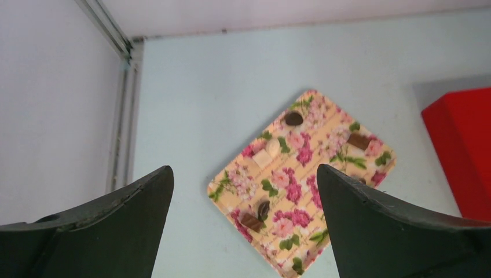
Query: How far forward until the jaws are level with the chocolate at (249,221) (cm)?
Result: 7.9 cm
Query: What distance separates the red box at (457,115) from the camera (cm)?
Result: 41.3 cm
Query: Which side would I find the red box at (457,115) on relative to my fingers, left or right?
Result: Right
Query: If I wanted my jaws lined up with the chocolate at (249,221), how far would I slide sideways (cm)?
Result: 0.7 cm right
